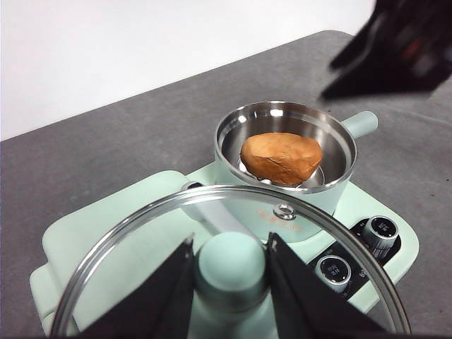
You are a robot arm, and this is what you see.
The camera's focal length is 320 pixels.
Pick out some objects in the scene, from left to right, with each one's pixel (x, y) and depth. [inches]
1. mint green electric stove: [68, 240]; 12.6 in
2. brown bread: [284, 158]; 13.6 in

